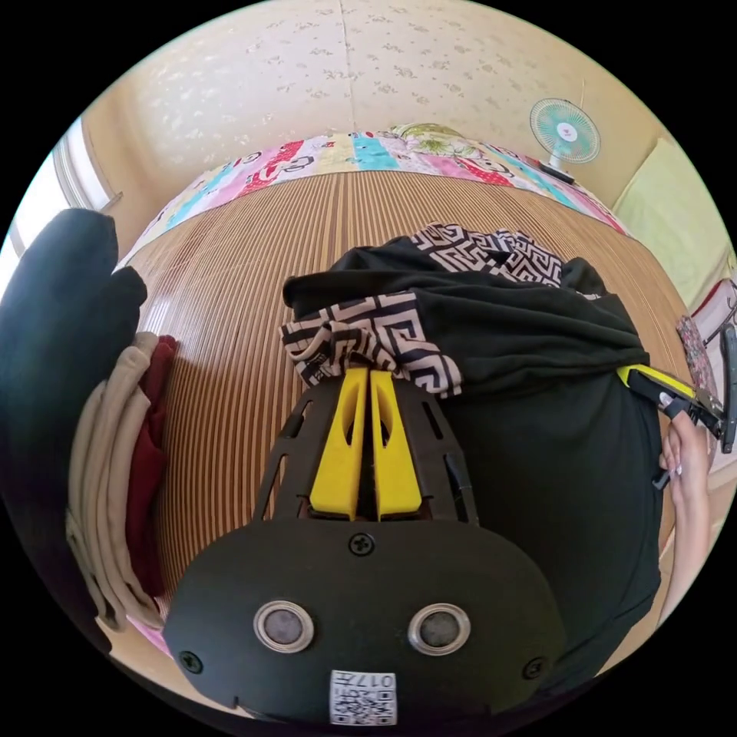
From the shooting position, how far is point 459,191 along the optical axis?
29.2cm

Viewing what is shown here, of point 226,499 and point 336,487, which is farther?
point 226,499

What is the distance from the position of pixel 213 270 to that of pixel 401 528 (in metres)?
0.30

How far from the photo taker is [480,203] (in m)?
0.27

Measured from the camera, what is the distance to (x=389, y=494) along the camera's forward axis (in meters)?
0.06

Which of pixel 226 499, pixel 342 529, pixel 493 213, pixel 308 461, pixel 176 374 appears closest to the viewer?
pixel 342 529

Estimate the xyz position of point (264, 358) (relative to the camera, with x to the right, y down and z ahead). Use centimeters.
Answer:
(-8.0, -1.3, 15.1)

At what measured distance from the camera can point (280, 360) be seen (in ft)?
0.49

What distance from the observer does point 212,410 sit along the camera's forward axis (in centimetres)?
13.6

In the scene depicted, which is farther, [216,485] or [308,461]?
[216,485]

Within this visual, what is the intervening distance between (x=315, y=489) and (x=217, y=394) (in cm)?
12.7

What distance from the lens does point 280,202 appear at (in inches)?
10.53

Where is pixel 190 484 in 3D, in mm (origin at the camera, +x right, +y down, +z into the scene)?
(-133, 79, 113)

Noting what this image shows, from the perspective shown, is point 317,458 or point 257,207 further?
point 257,207

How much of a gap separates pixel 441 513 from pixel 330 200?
37.4cm

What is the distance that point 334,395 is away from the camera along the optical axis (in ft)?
0.33

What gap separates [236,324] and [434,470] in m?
0.19

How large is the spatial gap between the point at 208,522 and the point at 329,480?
4.87 inches

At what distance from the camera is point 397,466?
73 mm

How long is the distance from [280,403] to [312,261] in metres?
0.15

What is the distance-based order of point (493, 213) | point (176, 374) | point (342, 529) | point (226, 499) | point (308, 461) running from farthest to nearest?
point (493, 213) > point (176, 374) > point (226, 499) > point (308, 461) > point (342, 529)

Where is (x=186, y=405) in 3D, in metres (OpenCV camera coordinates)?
(-0.150, 0.024, 0.137)

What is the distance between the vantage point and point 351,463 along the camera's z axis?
2.88 inches
